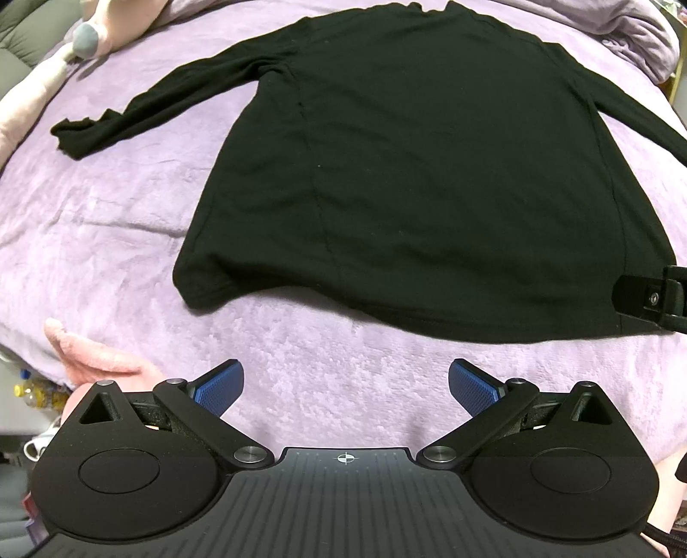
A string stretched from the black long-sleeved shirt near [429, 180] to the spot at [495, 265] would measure 3 inches.
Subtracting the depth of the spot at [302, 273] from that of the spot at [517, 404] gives -5 inches.
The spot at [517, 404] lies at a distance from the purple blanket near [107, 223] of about 15 inches.
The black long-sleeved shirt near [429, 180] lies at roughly 9 inches from the camera.
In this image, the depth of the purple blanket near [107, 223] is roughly 11 inches.
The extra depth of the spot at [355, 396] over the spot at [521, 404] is 5 inches.
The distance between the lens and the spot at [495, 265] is 8 inches.
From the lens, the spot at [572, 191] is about 9 inches away.
